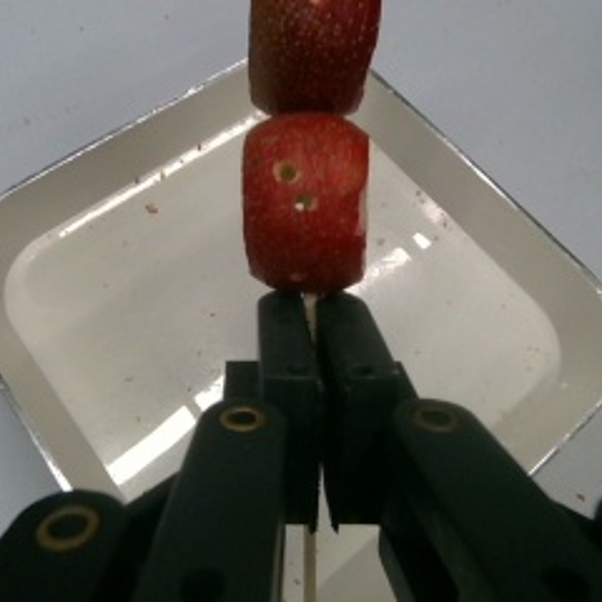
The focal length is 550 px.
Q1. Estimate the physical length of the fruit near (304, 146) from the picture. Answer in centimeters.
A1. 2.9 cm

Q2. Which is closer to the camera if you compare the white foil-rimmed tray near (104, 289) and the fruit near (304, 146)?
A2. the fruit

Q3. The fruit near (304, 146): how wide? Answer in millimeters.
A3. 20 mm

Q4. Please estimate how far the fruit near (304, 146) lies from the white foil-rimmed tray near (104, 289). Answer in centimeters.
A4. 9.8 cm

